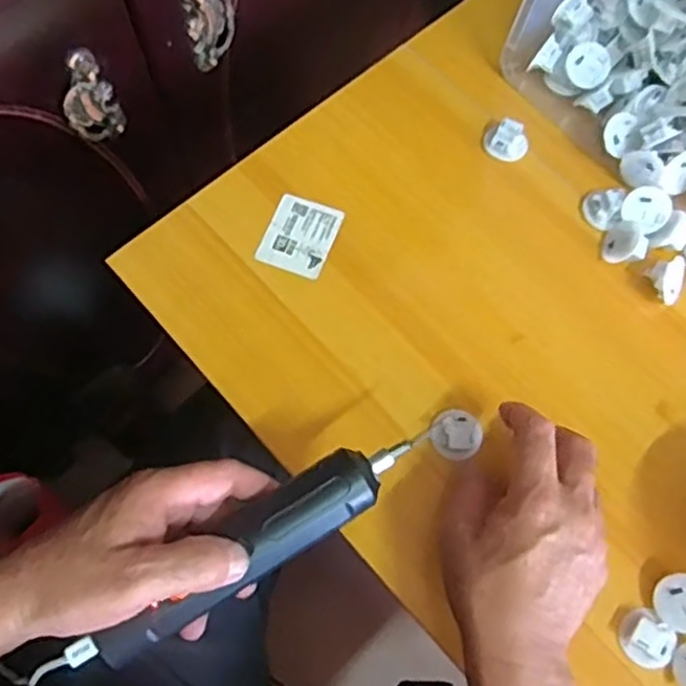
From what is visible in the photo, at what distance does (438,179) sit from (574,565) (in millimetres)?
297

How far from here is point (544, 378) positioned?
1.609ft

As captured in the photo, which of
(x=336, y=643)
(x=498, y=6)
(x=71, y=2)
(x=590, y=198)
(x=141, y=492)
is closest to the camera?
(x=141, y=492)

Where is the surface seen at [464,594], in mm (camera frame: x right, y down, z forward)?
(64, 133, 381)

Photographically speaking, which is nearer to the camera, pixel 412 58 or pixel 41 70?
pixel 41 70

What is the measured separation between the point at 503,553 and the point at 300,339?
0.20m

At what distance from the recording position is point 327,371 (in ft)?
1.62

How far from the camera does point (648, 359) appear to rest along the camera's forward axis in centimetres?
49.6

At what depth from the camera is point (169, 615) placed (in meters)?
0.36

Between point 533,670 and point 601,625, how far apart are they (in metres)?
0.10

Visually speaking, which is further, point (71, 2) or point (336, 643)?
point (336, 643)

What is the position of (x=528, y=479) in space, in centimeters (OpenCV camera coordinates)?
(10.1, 7.4, 39.1)

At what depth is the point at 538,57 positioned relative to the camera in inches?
21.58

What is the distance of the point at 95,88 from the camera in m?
0.53

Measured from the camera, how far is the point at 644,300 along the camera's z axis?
511 millimetres

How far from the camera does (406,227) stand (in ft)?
1.75

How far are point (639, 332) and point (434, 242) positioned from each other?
0.16 metres

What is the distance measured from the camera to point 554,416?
0.48 meters

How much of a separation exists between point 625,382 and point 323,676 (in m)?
0.57

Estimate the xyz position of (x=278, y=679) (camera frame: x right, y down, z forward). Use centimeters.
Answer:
(-7.7, 40.0, 85.2)

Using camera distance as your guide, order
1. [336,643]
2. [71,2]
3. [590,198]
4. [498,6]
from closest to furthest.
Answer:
[71,2] → [590,198] → [498,6] → [336,643]

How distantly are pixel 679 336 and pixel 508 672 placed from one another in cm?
27.0

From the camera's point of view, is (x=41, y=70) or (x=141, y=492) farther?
(x=41, y=70)
